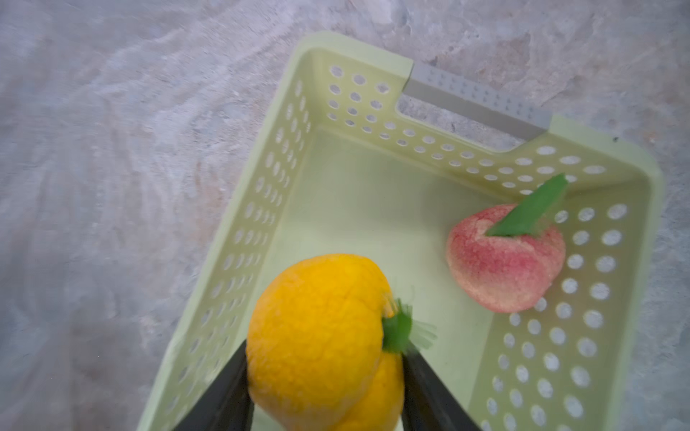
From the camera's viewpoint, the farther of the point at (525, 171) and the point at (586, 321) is the point at (525, 171).
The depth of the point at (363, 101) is 0.169m.
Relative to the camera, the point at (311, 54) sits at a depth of 0.146m.
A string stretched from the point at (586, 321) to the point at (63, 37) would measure 0.466m.
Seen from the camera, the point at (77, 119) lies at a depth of 0.223m.
